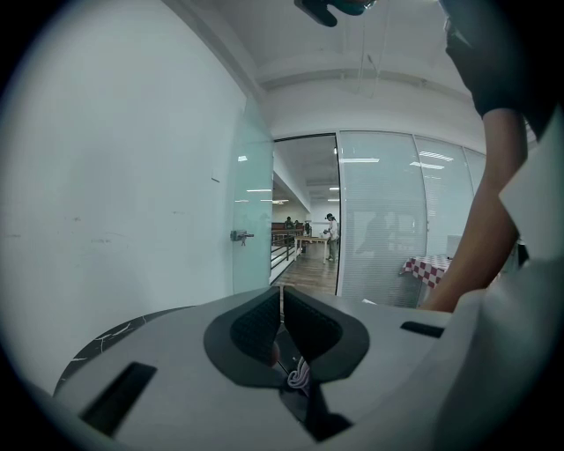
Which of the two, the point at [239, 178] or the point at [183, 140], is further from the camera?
point at [239, 178]

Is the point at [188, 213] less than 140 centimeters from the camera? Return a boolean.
True

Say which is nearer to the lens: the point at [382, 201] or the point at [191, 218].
point at [191, 218]

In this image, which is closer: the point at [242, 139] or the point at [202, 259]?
point at [202, 259]

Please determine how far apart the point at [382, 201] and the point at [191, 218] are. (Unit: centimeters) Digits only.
183.1

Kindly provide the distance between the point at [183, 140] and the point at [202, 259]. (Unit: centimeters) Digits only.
77.7

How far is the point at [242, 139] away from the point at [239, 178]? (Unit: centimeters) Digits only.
40.4

